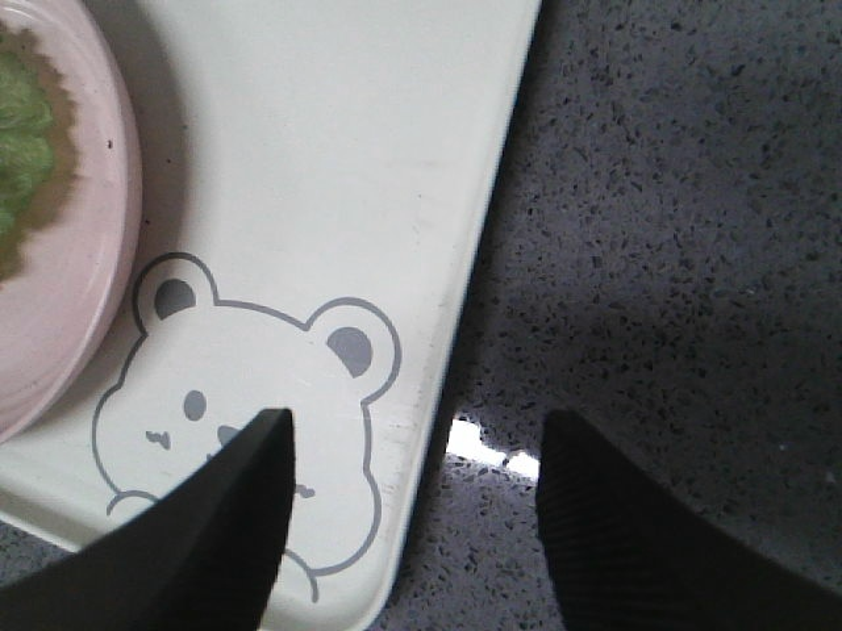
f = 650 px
[request] The bear at column 250, row 380: still ahead of the fingertips after they advance 4.3 centimetres in the direction they face?
[reply] Yes
[request] How much left-right adjustment before the fingers are lined up with the bear at column 250, row 380? Roughly is fine. Spell it out.
[reply] Six centimetres to the left
